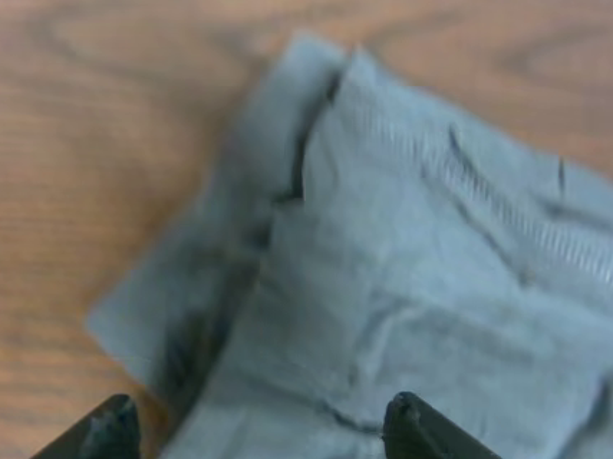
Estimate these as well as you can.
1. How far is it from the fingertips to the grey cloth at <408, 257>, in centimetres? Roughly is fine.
19 centimetres.
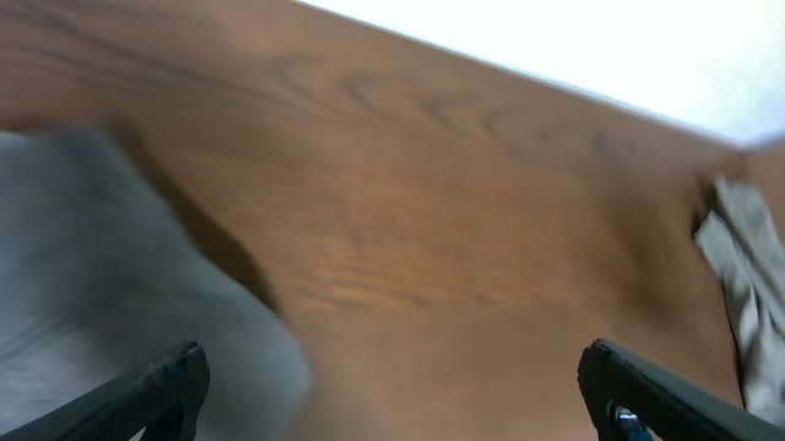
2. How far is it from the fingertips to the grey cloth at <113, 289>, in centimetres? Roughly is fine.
29 centimetres.
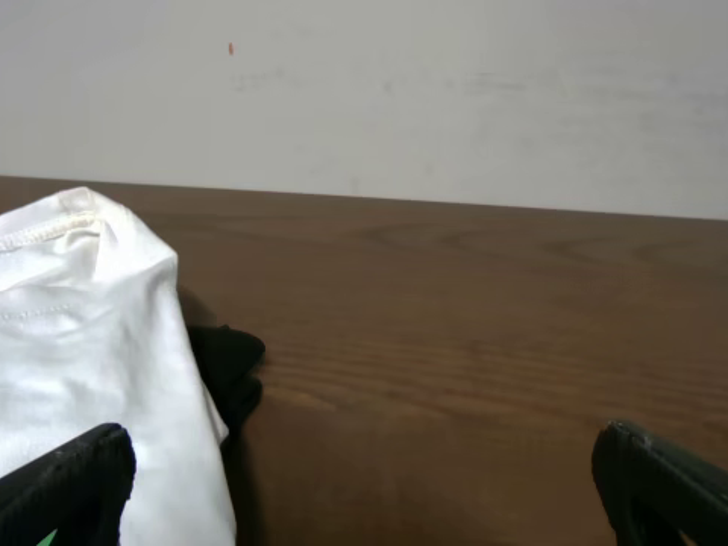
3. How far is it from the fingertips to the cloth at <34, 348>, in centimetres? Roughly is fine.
18 centimetres.
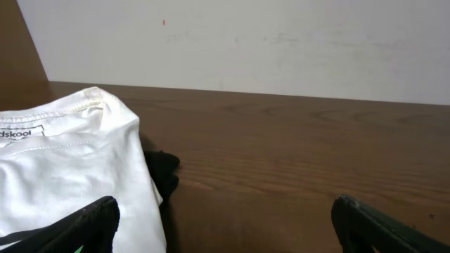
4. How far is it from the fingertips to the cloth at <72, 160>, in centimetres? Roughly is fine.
18 centimetres.
